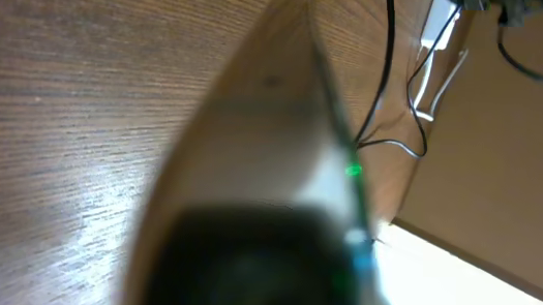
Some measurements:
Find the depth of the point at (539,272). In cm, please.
69.8
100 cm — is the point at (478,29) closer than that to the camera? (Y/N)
Y
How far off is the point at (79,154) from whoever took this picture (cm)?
12.3
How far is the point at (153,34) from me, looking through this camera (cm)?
13.0
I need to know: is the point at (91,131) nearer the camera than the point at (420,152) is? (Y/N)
Y
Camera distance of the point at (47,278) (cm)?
12.9
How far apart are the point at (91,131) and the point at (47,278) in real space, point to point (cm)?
5.8
